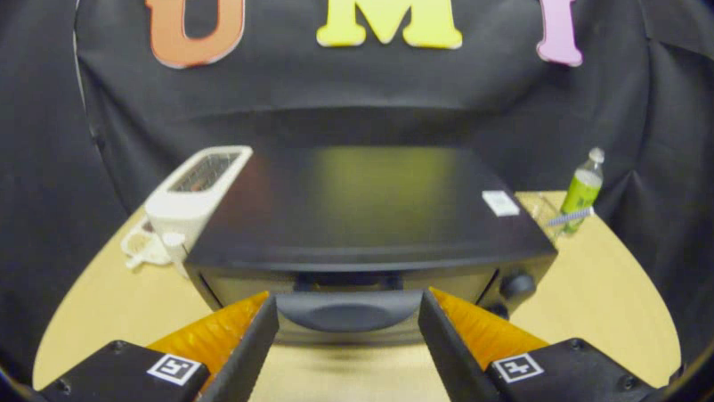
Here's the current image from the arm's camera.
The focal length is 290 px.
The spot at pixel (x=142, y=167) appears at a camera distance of 68 centimeters.
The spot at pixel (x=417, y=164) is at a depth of 35 centimeters.
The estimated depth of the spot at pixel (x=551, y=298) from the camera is 37 centimeters.
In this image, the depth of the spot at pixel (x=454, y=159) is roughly 37 centimeters.
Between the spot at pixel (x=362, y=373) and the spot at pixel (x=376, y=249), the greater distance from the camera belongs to the spot at pixel (x=362, y=373).
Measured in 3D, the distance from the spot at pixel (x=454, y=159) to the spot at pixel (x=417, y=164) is 6 centimeters.
